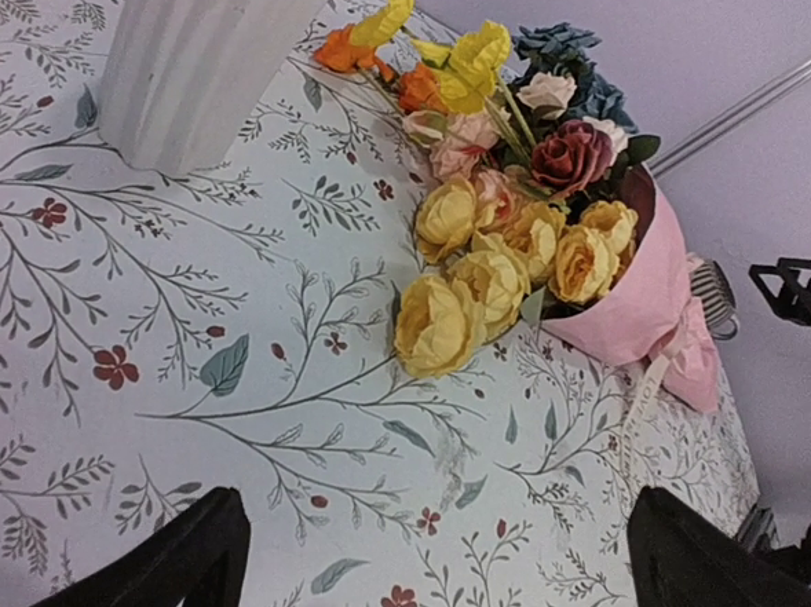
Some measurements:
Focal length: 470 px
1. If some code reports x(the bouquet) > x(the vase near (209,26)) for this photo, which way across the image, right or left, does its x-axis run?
right
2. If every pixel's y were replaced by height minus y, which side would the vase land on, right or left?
left
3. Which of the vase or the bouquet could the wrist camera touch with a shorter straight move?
the vase
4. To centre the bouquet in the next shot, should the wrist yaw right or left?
right
